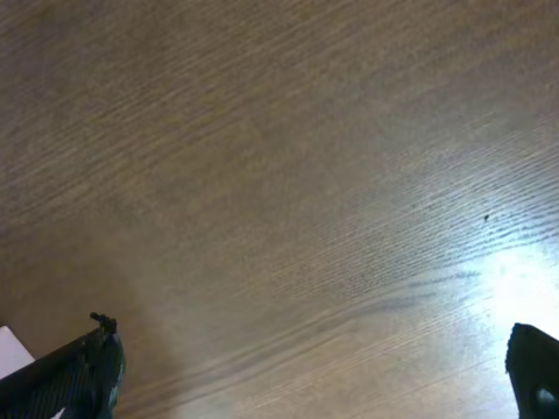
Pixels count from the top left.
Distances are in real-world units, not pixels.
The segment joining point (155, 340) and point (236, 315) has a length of six centimetres.
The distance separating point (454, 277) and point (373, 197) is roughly nine centimetres.
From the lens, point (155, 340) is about twenty-eight centimetres away.
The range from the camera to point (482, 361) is twenty-eight centimetres.
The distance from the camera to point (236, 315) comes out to twenty-seven centimetres.
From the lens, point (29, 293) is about twenty-seven centimetres away.
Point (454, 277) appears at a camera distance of twenty-six centimetres.
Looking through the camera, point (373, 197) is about twenty-four centimetres away.
